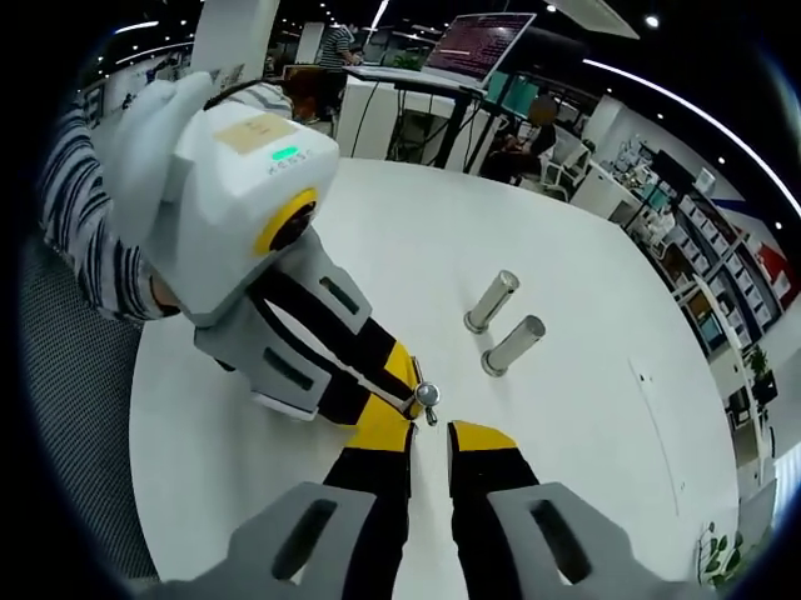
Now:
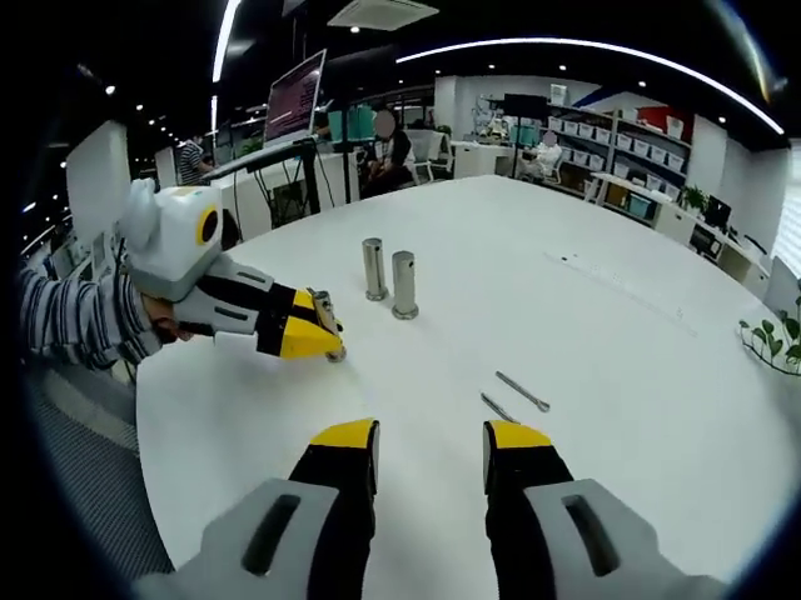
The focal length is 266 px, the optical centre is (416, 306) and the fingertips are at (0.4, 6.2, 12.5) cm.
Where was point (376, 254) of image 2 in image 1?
[505, 294]
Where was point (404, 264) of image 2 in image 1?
[529, 331]
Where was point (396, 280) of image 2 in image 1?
[511, 338]
